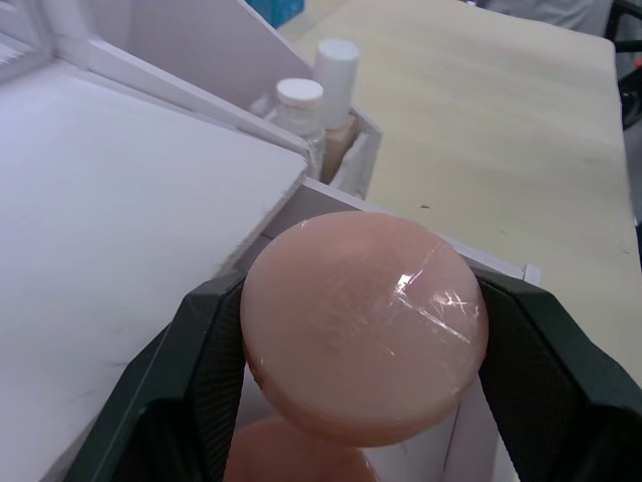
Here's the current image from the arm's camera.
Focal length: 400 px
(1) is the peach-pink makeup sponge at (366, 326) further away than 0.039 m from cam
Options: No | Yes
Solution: Yes
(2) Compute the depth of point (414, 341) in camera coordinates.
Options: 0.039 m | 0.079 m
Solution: 0.079 m
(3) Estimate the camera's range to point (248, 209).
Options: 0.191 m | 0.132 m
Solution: 0.132 m
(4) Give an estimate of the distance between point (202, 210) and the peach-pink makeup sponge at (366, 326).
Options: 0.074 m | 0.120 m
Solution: 0.074 m
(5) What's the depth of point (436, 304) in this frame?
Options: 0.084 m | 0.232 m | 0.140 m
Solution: 0.084 m
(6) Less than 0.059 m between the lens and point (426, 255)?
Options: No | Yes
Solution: No
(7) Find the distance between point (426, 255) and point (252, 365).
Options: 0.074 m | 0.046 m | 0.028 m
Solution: 0.046 m
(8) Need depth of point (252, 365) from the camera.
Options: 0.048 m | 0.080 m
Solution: 0.080 m
